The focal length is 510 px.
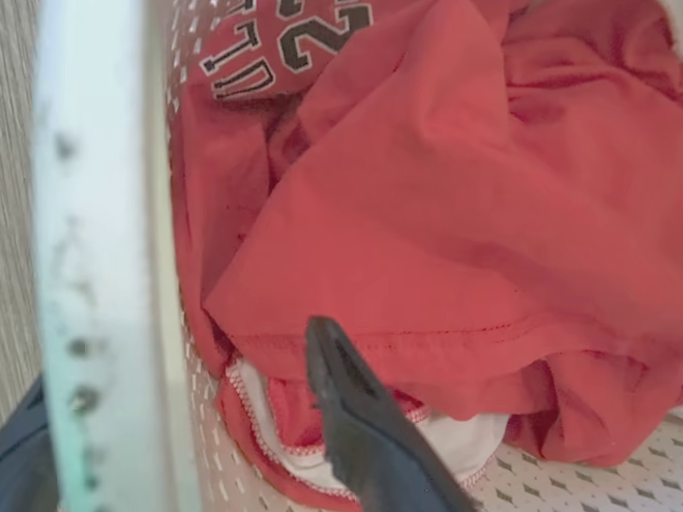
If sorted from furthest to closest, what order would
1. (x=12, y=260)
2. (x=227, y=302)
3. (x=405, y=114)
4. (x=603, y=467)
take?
(x=603, y=467), (x=12, y=260), (x=227, y=302), (x=405, y=114)

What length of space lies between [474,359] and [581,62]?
4.43 inches

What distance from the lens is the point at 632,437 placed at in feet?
0.662

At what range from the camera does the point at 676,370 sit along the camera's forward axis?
19.1cm

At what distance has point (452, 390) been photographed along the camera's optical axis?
0.172 m

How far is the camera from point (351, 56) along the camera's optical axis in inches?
5.86

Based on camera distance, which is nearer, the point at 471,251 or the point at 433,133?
the point at 433,133

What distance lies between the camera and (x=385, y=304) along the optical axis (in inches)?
6.32

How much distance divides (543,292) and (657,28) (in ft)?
0.345

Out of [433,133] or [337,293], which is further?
[337,293]

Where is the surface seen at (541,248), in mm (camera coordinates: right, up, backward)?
(54, 2, -157)

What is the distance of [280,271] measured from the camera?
0.486ft

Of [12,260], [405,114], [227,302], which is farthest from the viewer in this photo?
[12,260]

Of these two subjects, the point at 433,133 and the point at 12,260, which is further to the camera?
the point at 12,260

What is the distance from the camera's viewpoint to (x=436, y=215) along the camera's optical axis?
149 millimetres

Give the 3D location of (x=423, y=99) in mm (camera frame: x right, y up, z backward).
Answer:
(19, 37, -128)

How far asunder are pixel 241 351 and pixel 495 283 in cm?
8.1

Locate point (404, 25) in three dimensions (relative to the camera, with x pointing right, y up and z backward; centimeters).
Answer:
(1.6, 6.1, -14.2)

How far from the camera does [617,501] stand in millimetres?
192

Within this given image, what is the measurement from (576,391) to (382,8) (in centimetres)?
14.0

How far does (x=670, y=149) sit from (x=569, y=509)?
12.9 centimetres

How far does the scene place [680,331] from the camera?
0.581 ft

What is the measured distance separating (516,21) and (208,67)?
113 mm
